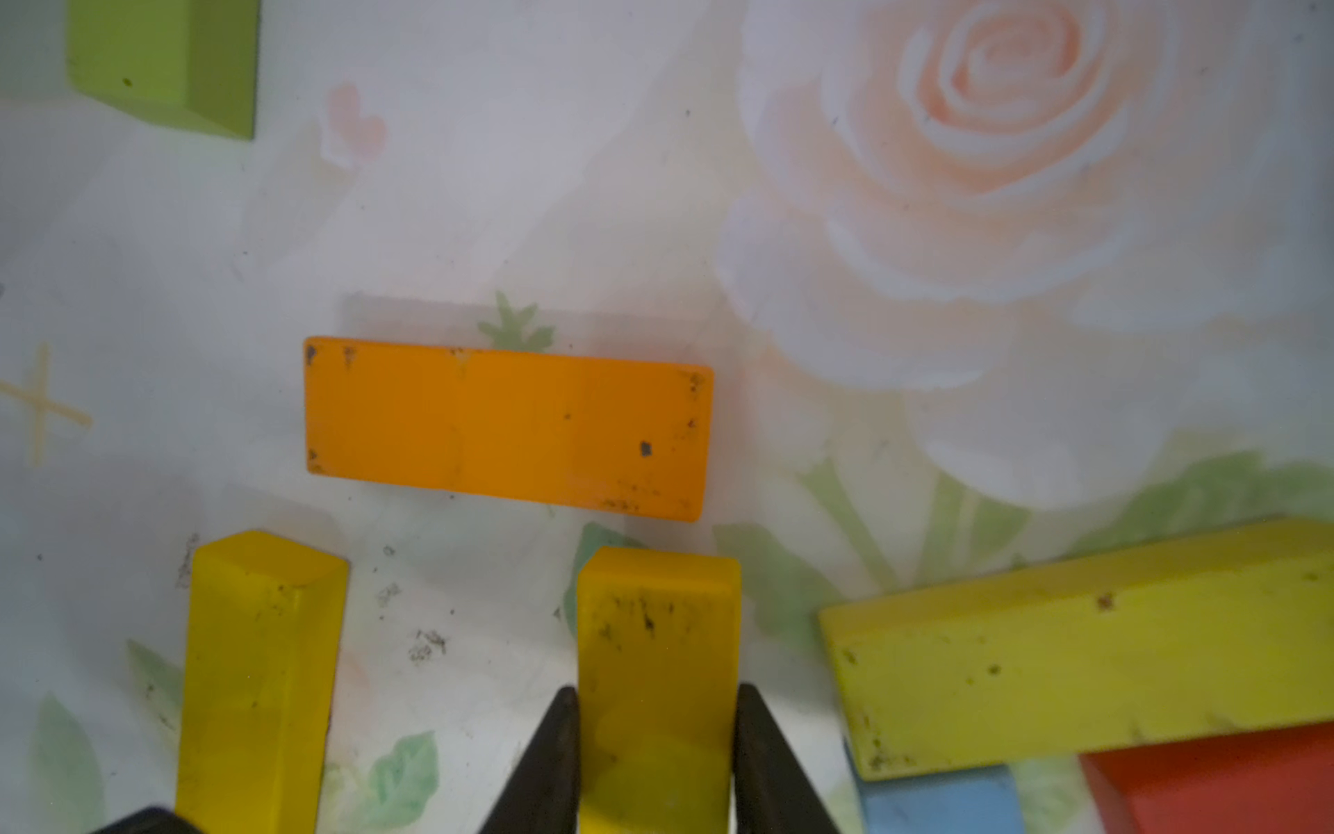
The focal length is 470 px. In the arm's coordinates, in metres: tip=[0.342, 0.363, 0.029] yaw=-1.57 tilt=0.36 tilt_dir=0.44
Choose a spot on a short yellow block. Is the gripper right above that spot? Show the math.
Short yellow block: at (656, 634)
Spot straight below the gripper: (658, 698)
Offset right in the picture ≈ 0.001 m
Offset up in the picture ≈ 0.018 m
Picture right, in the arm's axes = (cos(yaw), sin(yaw)) = (cos(-1.57), sin(-1.57)) = (0.001, -1.000)
Picture up, in the arm's axes = (-sin(yaw), cos(yaw)) = (1.000, 0.001)
Move = offset right · picture right + offset up · picture up = 0.001 · (0.001, -1.000) + 0.018 · (1.000, 0.001) = (0.018, -0.001) m
Target = tip + move = (0.342, 0.363) + (0.018, -0.001) = (0.360, 0.362) m
Length of the move = √(0.018² + (-0.001)²) = 0.018 m
Lined up (within 0.02 m)? 0.018 < 0.02, so yes
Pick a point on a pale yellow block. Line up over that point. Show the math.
Pale yellow block: at (1082, 634)
Spot straight below the gripper: (658, 698)
Offset right in the picture ≈ 0.076 m
Offset up in the picture ≈ 0.018 m
Picture right, in the arm's axes = (cos(yaw), sin(yaw)) = (cos(-1.57), sin(-1.57)) = (0.001, -1.000)
Picture up, in the arm's axes = (-sin(yaw), cos(yaw)) = (1.000, 0.001)
Move = offset right · picture right + offset up · picture up = 0.076 · (0.001, -1.000) + 0.018 · (1.000, 0.001) = (0.018, -0.076) m
Target = tip + move = (0.342, 0.363) + (0.018, -0.076) = (0.360, 0.287) m
Length of the move = √(0.018² + (-0.076)²) = 0.078 m
Lined up to begin with (within 0.02 m)? 0.078 ≥ 0.02, so no
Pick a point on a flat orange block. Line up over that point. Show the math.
Flat orange block: at (506, 427)
Spot straight below the gripper: (658, 698)
Offset right in the picture ≈ -0.032 m
Offset up in the picture ≈ 0.051 m
Picture right, in the arm's axes = (cos(yaw), sin(yaw)) = (cos(-1.57), sin(-1.57)) = (0.001, -1.000)
Picture up, in the arm's axes = (-sin(yaw), cos(yaw)) = (1.000, 0.001)
Move = offset right · picture right + offset up · picture up = -0.032 · (0.001, -1.000) + 0.051 · (1.000, 0.001) = (0.051, 0.032) m
Target = tip + move = (0.342, 0.363) + (0.051, 0.032) = (0.393, 0.395) m
Length of the move = √(0.051² + 0.032²) = 0.060 m
Lined up to begin with (within 0.02 m)? 0.060 ≥ 0.02, so no
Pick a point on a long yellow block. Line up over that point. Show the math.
Long yellow block: at (258, 672)
Spot straight below the gripper: (658, 698)
Offset right in the picture ≈ -0.097 m
Offset up in the picture ≈ -0.006 m (as if seen from straight overhead; perspective puts the point's pixel above the landing spot)
Picture right, in the arm's axes = (cos(yaw), sin(yaw)) = (cos(-1.57), sin(-1.57)) = (0.001, -1.000)
Picture up, in the arm's axes = (-sin(yaw), cos(yaw)) = (1.000, 0.001)
Move = offset right · picture right + offset up · picture up = -0.097 · (0.001, -1.000) + (-0.006) · (1.000, 0.001) = (-0.006, 0.097) m
Target = tip + move = (0.342, 0.363) + (-0.006, 0.097) = (0.336, 0.460) m
Length of the move = √((-0.006)² + 0.097²) = 0.097 m
Lined up to begin with (within 0.02 m)? 0.097 ≥ 0.02, so no
